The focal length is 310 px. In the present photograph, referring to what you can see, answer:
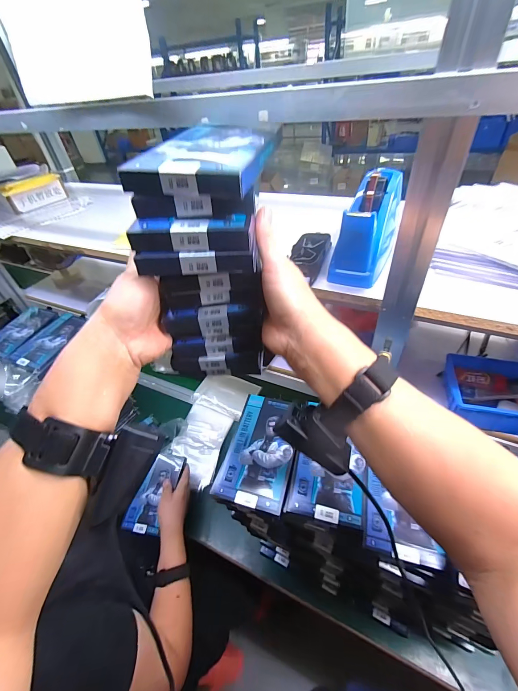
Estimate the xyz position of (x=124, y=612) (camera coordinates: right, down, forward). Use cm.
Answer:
(-20.7, 41.2, 47.1)

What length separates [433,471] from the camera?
0.698 feet

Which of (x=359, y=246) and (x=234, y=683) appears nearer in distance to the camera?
(x=359, y=246)

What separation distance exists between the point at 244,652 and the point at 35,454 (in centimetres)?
118.2

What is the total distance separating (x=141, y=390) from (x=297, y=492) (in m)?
0.658

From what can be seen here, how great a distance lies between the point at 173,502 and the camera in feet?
2.087

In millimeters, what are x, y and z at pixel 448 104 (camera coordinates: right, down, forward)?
(145, -185, 234)

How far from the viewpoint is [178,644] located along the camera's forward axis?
513mm

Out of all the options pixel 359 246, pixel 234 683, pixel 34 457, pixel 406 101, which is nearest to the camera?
pixel 34 457

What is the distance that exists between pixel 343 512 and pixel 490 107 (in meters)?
0.424

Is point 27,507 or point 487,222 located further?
point 487,222

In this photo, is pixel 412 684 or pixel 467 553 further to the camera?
pixel 412 684

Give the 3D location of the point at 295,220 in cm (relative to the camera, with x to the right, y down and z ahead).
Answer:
(6.6, -22.4, 54.9)

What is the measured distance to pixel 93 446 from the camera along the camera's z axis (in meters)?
0.241

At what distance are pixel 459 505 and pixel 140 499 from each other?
2.161ft

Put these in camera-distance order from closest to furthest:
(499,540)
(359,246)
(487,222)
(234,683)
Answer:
(499,540), (359,246), (487,222), (234,683)

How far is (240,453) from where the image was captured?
1.464 ft

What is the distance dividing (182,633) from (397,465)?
0.551m

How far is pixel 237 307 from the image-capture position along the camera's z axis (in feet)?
0.985

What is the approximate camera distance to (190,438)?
830 millimetres

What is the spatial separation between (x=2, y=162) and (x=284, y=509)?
1831mm

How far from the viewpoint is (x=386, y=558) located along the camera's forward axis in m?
0.382

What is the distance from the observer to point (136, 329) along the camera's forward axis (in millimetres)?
268
